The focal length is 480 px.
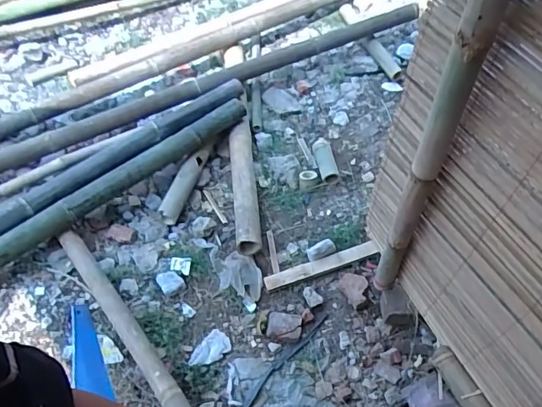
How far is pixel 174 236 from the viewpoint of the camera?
1803 millimetres

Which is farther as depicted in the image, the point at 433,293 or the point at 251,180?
the point at 251,180

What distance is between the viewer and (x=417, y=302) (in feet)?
4.841

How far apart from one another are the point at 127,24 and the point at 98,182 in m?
1.255

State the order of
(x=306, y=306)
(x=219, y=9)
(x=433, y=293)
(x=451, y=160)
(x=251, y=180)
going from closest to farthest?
(x=451, y=160) → (x=433, y=293) → (x=306, y=306) → (x=251, y=180) → (x=219, y=9)

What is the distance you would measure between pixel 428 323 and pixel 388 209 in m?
0.388

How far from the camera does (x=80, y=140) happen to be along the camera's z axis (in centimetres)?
197.5

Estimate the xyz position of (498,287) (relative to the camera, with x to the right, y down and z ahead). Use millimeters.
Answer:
(562, 207, 1126)

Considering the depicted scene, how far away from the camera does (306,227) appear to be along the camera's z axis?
1.791 meters

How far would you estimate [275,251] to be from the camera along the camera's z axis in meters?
1.727

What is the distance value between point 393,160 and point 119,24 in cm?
187.6

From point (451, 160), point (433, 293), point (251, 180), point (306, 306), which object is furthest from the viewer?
point (251, 180)

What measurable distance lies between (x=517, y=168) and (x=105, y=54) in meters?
2.103

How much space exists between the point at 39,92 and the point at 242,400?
1651 mm

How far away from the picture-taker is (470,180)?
41.97 inches

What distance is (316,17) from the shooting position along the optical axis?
8.522 feet

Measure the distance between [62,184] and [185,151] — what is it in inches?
17.41

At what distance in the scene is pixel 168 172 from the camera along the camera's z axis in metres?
1.951

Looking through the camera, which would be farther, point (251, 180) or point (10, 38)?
point (10, 38)

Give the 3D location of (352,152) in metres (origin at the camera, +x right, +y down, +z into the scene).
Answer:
(0.346, -0.202, 2.026)

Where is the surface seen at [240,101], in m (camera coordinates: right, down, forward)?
(-0.109, -0.383, 1.981)

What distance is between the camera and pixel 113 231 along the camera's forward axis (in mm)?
1814

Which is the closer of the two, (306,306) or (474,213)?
(474,213)
